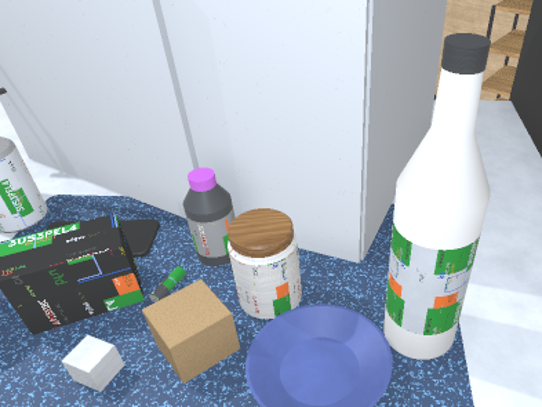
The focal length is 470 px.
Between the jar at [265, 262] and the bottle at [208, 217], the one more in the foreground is the jar.
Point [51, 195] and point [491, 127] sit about 74.2 centimetres from each other.
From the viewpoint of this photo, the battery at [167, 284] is 56.1 centimetres away.
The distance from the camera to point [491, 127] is 82.5 centimetres.
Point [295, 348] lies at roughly 47.5 centimetres from the camera.
